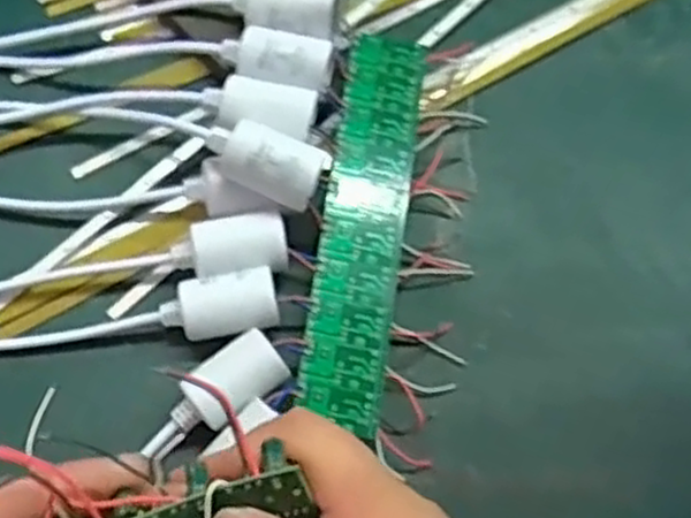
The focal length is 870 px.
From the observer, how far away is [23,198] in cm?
42.5

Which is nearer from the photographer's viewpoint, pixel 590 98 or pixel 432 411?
pixel 432 411

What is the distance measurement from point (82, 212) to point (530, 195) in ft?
0.739

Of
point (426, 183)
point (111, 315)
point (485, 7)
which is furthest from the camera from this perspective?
point (485, 7)

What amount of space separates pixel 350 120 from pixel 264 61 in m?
0.051

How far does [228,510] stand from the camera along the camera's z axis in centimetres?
21.4

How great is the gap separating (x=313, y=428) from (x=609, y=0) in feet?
1.189

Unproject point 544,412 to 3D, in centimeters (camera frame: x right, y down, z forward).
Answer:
(9.3, 7.3, 41.6)

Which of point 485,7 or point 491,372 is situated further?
point 485,7

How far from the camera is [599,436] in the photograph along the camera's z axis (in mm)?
413

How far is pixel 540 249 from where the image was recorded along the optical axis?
0.444 meters

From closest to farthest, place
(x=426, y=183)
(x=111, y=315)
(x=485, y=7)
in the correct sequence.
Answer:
(x=111, y=315)
(x=426, y=183)
(x=485, y=7)

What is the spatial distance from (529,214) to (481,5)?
0.121 metres

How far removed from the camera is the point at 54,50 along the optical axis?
45.4cm

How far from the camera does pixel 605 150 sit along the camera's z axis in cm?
47.2

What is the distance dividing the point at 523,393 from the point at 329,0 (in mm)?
206

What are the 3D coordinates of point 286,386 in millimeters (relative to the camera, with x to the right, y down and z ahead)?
(-27, 57, 386)

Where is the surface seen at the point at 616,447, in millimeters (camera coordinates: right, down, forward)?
(126, 89, 413)

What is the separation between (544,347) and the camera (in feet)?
1.398

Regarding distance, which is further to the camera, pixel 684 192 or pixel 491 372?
pixel 684 192

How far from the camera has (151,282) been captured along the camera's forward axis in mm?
411

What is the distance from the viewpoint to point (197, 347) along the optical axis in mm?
400

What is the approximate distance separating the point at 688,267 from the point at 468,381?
128 mm
